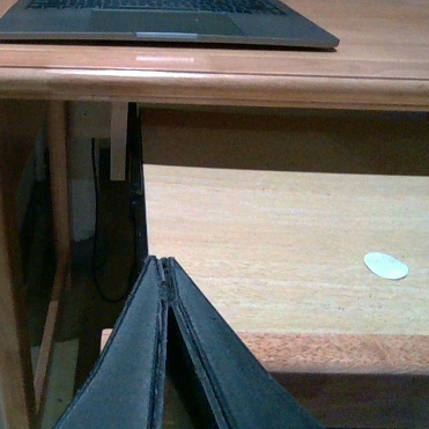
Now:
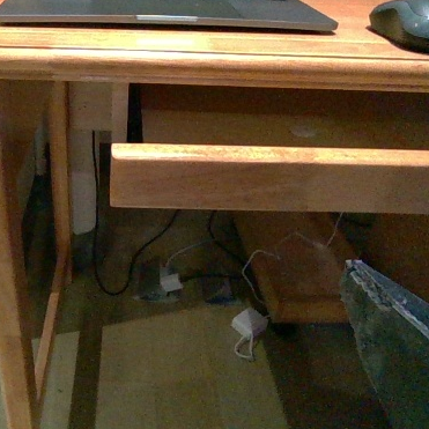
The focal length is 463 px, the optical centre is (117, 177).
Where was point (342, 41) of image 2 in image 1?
[344, 58]
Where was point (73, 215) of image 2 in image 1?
[72, 222]
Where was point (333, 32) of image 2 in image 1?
[335, 49]
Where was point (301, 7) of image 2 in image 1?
[302, 22]
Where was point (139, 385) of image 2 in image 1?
hidden
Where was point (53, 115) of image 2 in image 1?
[53, 122]
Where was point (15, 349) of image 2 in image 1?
[14, 364]
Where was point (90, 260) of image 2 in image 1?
[90, 267]
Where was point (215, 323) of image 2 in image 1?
hidden
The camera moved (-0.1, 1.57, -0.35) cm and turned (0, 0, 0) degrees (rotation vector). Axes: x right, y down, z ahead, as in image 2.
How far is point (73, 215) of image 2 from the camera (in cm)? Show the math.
In image 1: (72, 222)
Lens distortion: small
Without the rotation = (72, 222) rotated by (0, 0, 0) degrees = (72, 222)
Disparity in y = 222 − 215 = 7 px, too small to triangulate
Depth by eye ≈ 106.5 cm
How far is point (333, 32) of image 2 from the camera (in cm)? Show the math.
In image 1: (335, 49)
Lens distortion: small
Without the rotation = (335, 49) rotated by (0, 0, 0) degrees = (335, 49)
Disparity in y = 49 − 32 = 17 px
Pixels from centre = 49 − 177 = -128 px
Depth = (focal length × move down − pixels from centre × move ahead) ÷ disparity = (463 × 1.57 − (-128) × (-0.35)) ÷ 17 = (726.91 − 44.8) ÷ 17 = 682.11 ÷ 17 = 40.1 cm
